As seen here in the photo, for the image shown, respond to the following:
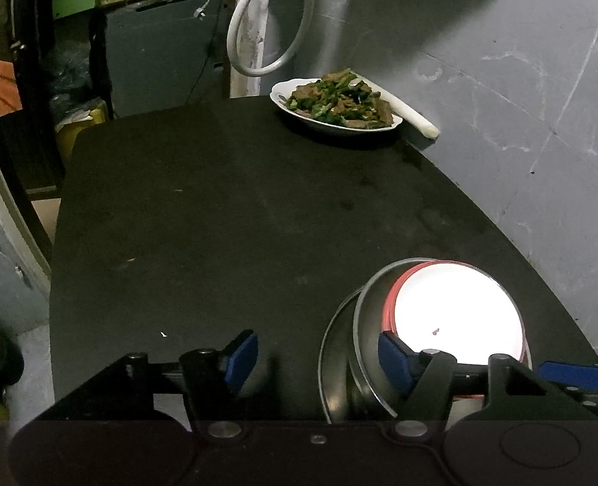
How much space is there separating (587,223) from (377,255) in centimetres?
24.1

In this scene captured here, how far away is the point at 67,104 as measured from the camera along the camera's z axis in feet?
3.708

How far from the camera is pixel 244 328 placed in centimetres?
22.0

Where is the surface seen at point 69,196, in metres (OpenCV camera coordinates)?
(-0.263, -0.057, 0.291)

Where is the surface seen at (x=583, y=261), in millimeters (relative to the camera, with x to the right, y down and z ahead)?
(310, 15, 243)

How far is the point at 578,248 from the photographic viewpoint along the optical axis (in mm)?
248

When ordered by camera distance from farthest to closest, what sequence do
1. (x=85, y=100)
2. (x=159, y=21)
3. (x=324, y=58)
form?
(x=85, y=100)
(x=159, y=21)
(x=324, y=58)

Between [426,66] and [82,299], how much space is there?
0.495 m

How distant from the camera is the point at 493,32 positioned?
0.267 m

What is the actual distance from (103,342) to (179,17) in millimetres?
981

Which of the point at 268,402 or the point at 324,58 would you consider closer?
the point at 268,402

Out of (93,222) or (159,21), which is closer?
(93,222)

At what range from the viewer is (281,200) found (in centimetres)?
31.8

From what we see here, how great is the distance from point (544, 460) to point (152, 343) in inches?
8.89

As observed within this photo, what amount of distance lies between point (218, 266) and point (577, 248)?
0.370 meters

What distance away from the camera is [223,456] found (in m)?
0.047

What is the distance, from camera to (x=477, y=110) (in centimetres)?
33.1

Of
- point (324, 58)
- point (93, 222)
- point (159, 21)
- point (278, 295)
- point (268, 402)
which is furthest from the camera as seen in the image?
point (159, 21)

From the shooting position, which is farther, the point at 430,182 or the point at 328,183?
the point at 430,182

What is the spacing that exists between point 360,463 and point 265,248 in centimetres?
23.3

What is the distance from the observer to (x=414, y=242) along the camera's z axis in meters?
0.302

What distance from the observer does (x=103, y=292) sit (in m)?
0.221

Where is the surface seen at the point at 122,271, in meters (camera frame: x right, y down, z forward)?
(-0.149, 0.022, 0.237)
